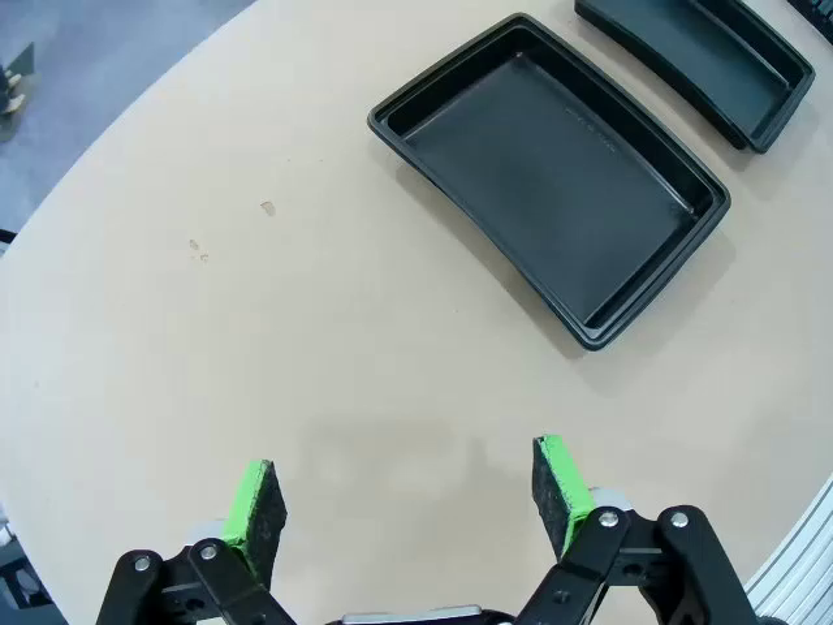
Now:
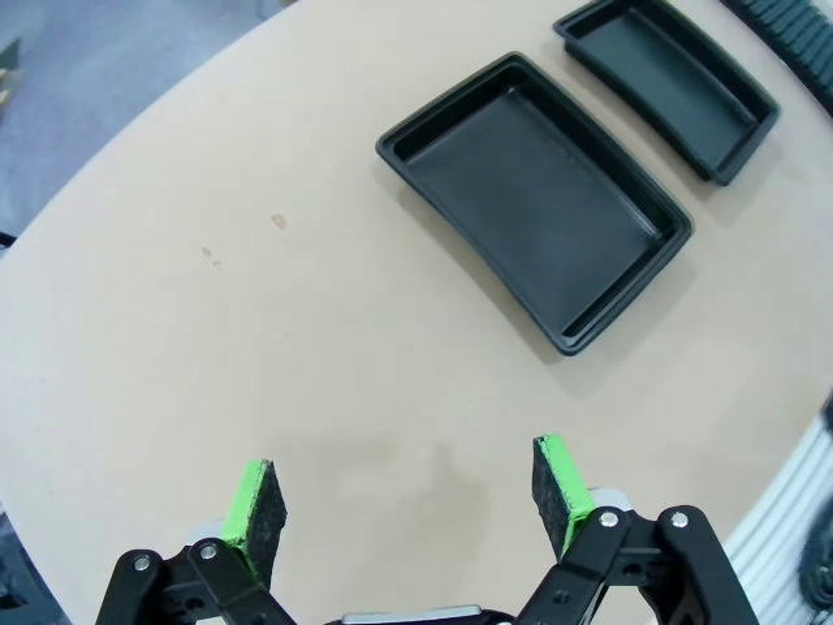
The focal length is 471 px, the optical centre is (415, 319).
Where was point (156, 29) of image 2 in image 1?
[165, 25]
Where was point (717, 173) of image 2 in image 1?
[753, 140]
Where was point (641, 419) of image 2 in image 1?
[675, 420]
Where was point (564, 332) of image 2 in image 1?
[587, 324]
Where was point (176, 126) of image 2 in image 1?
[162, 116]
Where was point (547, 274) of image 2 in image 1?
[567, 256]
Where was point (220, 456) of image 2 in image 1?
[212, 466]
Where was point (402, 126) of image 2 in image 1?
[396, 97]
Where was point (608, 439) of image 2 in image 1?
[639, 443]
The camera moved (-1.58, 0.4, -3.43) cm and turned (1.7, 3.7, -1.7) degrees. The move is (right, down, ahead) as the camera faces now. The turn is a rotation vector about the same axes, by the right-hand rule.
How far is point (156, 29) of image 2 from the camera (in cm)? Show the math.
In image 1: (165, 25)
Lens distortion: too large to triangulate
Estimated depth ≈ 144.6 cm
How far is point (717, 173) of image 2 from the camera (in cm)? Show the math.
In image 1: (753, 140)
Lens distortion: too large to triangulate
Estimated depth ≈ 30.1 cm
